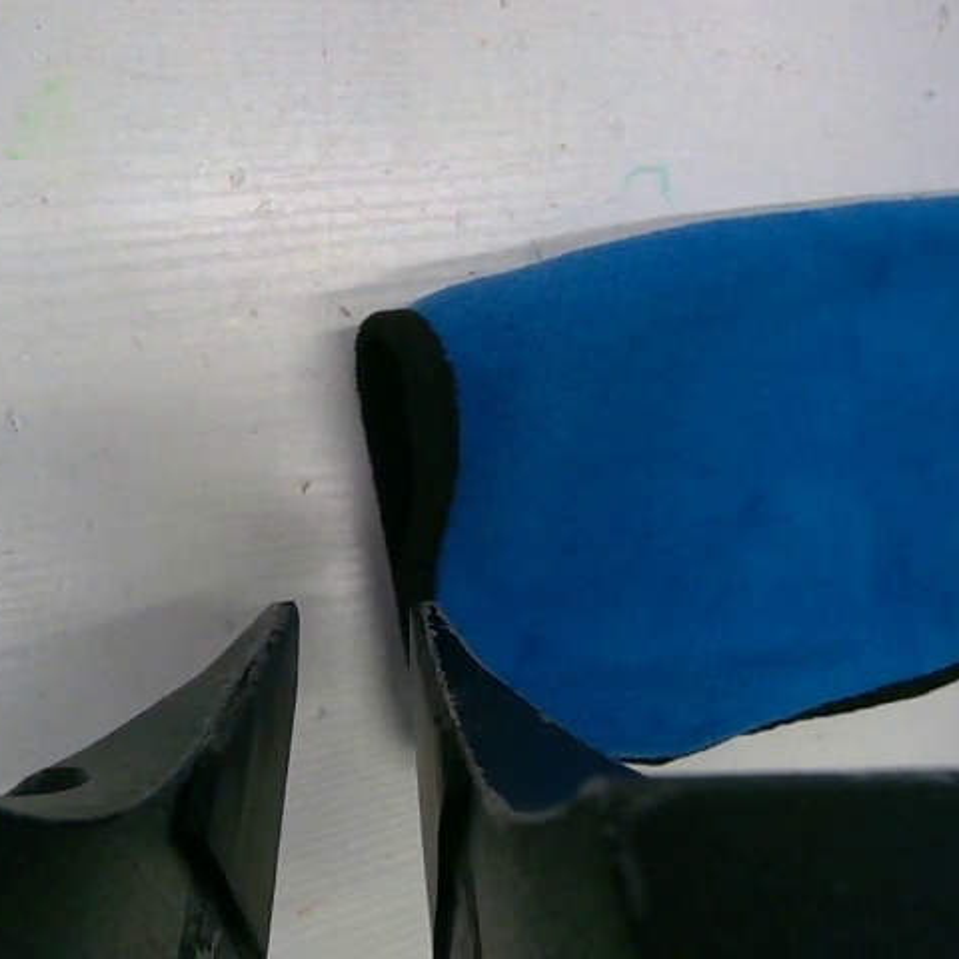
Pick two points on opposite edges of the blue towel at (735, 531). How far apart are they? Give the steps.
Physical size ~ 14.0 cm
Edge pixels: (678, 227), (772, 724)
Size in the image = sqrt((772 - 678)**2 + (724 - 227)**2) = 506 px
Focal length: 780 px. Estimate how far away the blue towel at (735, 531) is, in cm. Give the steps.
Depth = focal length * physical size / size in the image = 780 * 14.0 / 506 = 21.6 cm
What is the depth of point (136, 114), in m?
0.155
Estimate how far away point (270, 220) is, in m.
0.167
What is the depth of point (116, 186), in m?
0.156
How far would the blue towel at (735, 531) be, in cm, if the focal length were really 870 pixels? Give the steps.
Depth = focal length * physical size / size in the image = 870 * 14.0 / 506 = 24.1 cm
